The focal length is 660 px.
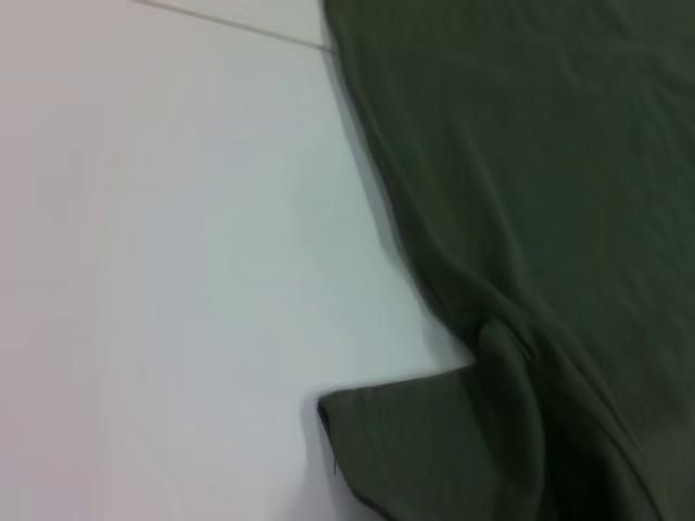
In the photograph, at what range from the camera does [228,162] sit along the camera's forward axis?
256 mm

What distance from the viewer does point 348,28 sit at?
1.107ft

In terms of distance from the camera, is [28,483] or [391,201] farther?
[391,201]

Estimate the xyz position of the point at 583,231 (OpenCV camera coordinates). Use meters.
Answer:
(0.117, -0.016, 0.320)

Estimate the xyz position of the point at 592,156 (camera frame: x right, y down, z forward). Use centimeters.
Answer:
(13.6, -5.9, 36.1)

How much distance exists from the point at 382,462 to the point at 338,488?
0.018 m

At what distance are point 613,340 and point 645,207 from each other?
0.108 meters

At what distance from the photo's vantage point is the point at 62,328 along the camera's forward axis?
193 millimetres

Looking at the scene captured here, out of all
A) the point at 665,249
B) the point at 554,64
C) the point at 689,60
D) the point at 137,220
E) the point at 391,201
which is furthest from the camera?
the point at 689,60

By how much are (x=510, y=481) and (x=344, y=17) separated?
0.783ft

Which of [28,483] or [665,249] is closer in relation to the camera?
[28,483]

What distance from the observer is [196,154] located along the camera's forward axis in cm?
25.1

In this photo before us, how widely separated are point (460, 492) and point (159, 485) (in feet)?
0.318

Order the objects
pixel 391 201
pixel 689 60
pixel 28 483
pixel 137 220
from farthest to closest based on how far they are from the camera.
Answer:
pixel 689 60 > pixel 391 201 > pixel 137 220 > pixel 28 483

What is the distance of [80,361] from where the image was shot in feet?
0.622

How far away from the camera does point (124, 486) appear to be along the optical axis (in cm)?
17.6

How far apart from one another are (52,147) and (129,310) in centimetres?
6.7

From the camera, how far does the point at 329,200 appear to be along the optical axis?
26.7cm

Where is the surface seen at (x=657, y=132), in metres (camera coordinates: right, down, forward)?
(0.192, -0.080, 0.404)

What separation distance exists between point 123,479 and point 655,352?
216 millimetres

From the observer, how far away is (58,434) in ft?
0.579

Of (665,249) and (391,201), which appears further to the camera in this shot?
(665,249)

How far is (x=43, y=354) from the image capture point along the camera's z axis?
0.187 metres
